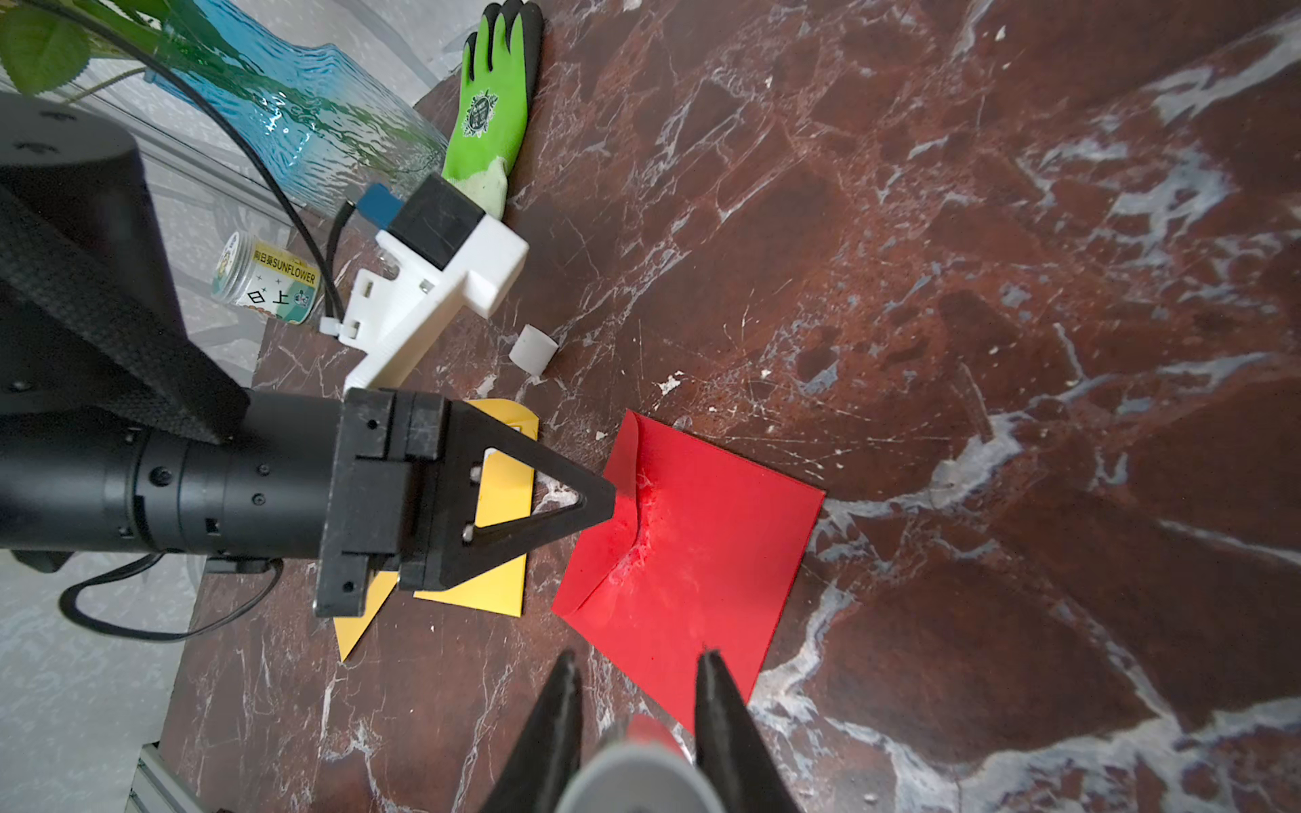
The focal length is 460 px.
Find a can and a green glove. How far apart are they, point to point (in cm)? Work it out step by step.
Can: pixel (264, 280), depth ~ 54.7 cm
Green glove: pixel (499, 57), depth ~ 40.5 cm
Difference in the image plane ~ 35.4 cm
Depth difference = 54.7 - 40.5 = 14.2 cm
Distance = sqrt(difference in the image plane**2 + depth difference**2) = sqrt(35.4**2 + 14.2**2) = 38.1 cm
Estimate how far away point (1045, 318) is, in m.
0.16
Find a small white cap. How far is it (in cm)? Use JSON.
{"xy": [535, 348], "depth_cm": 28.8}
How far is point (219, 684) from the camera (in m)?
0.49
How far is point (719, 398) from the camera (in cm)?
22.7
